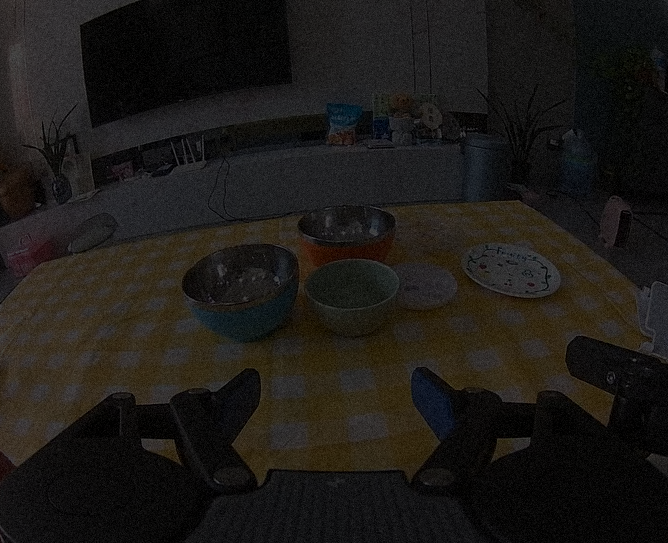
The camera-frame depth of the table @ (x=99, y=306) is 0.438 m.
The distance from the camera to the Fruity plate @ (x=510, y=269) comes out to 0.442 m.
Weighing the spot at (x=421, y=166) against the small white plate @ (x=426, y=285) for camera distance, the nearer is the small white plate @ (x=426, y=285).
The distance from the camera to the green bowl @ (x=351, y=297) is 0.388 m.
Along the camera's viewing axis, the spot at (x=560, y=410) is 0.078 m out.
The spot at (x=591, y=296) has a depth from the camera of 0.381 m.
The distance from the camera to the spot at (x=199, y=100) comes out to 1.687 m.
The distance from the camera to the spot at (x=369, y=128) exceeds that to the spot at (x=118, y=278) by 1.396 m.
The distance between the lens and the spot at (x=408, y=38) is 1.635 m.
